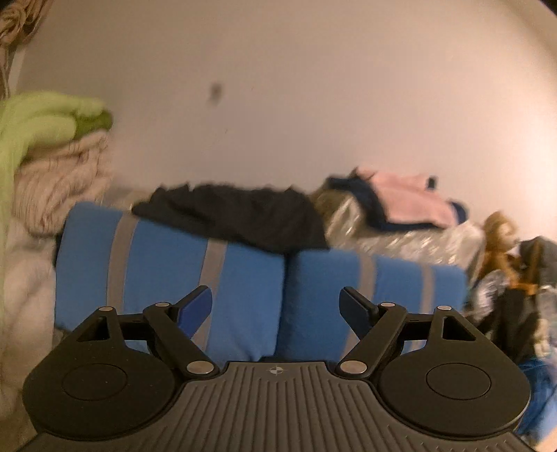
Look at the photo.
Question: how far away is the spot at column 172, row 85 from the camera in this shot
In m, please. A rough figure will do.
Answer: 0.69 m.

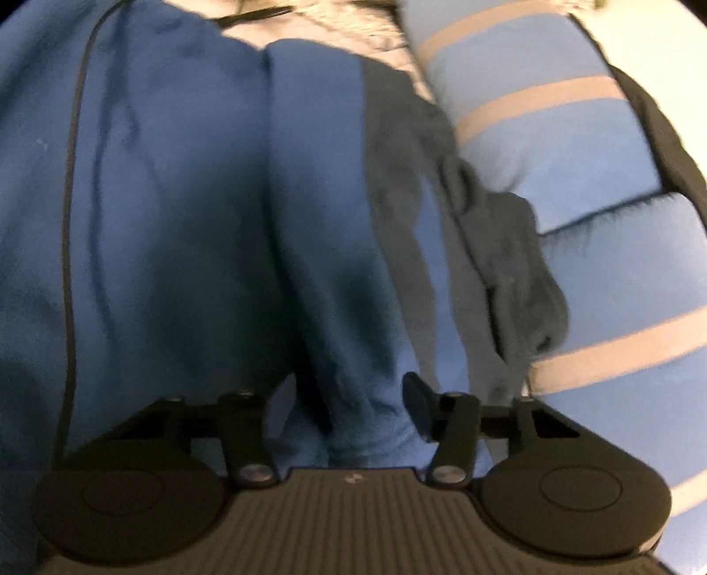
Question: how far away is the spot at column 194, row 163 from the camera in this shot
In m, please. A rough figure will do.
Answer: 0.19 m.

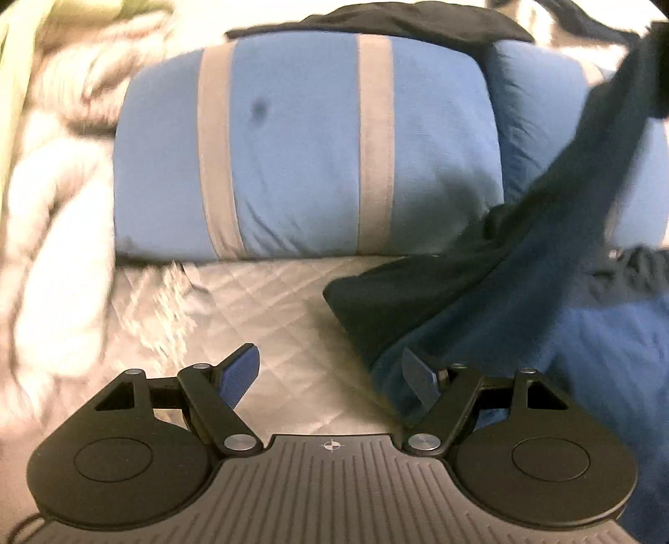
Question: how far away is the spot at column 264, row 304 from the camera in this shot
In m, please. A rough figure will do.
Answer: 0.37 m.

